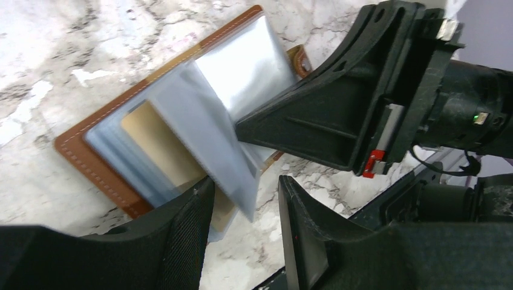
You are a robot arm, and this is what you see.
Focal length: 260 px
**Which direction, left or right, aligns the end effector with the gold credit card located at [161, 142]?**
Left

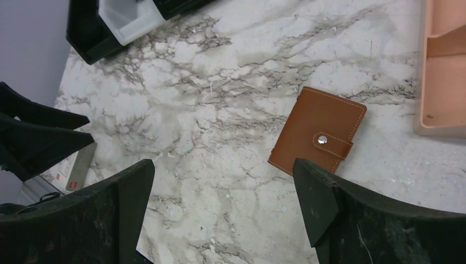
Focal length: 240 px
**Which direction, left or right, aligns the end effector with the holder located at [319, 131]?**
Right

